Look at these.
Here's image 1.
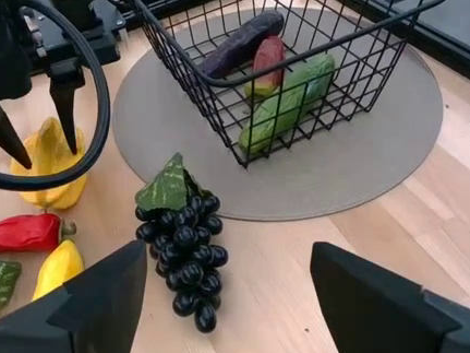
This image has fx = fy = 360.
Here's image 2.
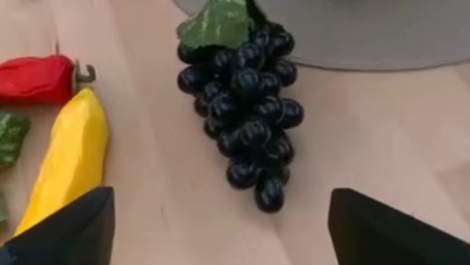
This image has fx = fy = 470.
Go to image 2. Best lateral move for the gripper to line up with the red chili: left.
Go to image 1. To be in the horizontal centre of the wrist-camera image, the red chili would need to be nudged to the right.
